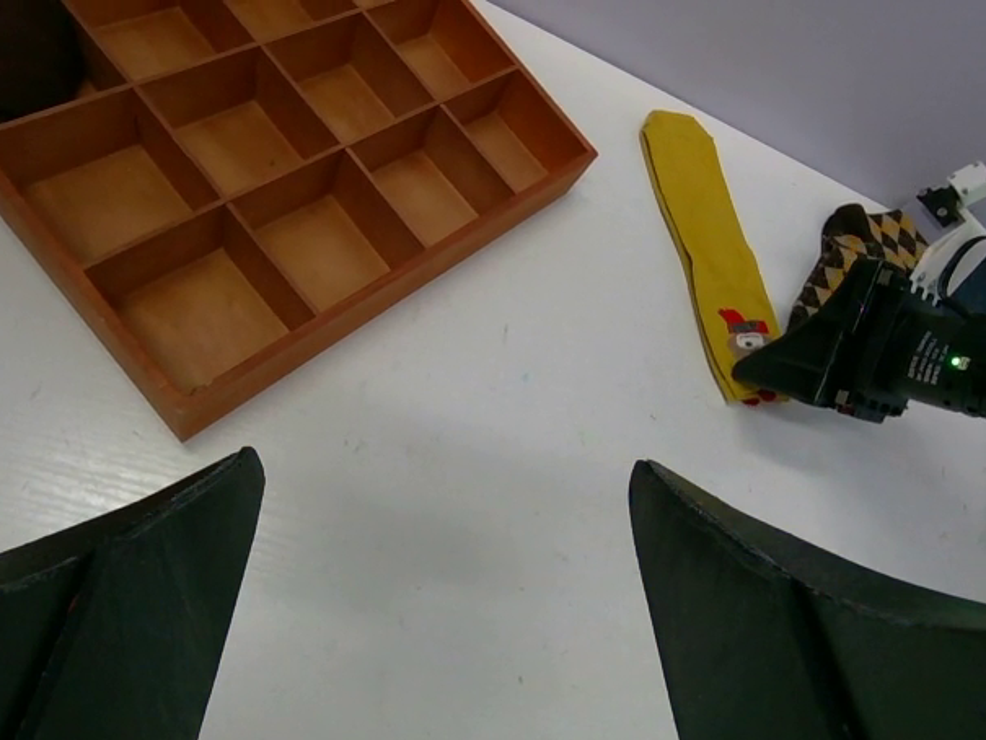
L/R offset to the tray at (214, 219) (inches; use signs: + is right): -5.5
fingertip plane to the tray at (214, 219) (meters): 0.219
